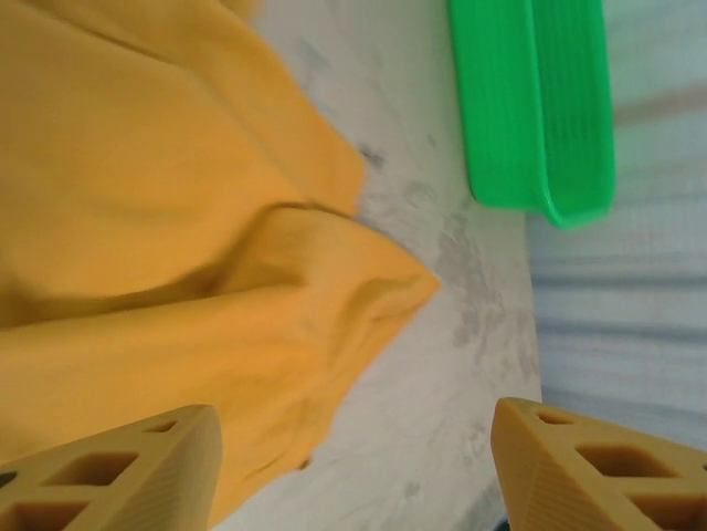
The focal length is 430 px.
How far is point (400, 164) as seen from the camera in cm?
40.5

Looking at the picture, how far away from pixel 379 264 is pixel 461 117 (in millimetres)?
242

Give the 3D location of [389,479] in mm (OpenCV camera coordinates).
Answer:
(36, 192, 379)

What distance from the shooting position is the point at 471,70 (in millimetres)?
458

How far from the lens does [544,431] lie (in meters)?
0.074

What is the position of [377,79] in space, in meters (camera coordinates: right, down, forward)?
(0.025, -0.164, 0.385)

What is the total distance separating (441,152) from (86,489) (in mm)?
444

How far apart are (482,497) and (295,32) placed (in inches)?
20.26

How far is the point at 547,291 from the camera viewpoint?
0.669 metres

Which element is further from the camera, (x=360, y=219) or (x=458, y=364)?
(x=458, y=364)

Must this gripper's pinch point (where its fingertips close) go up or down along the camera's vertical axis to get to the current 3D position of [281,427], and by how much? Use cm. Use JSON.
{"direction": "down", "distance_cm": 6.6}

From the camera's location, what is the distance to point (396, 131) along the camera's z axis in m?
0.402

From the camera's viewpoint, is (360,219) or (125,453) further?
(360,219)

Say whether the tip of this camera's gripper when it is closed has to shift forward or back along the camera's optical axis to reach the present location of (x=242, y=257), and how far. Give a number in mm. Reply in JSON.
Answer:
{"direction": "forward", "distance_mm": 135}

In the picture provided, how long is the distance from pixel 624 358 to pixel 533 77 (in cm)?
43.8

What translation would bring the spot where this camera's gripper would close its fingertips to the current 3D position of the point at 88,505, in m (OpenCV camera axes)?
(-0.036, -0.001, -0.036)

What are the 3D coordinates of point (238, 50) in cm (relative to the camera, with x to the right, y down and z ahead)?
(-6.2, -11.9, 24.1)

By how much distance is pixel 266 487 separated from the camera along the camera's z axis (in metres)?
0.288

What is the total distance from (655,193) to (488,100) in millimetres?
290

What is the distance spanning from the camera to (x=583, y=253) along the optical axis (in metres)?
0.626

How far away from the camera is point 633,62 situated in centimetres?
55.3

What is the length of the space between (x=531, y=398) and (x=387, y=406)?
0.321 metres

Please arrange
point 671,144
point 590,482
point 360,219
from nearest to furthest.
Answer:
point 590,482, point 360,219, point 671,144

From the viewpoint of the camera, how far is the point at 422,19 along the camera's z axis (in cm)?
44.0

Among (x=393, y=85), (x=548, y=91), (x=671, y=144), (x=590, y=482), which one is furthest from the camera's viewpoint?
(x=548, y=91)

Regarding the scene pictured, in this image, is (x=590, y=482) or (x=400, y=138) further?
(x=400, y=138)

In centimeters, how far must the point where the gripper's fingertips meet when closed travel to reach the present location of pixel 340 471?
27.6
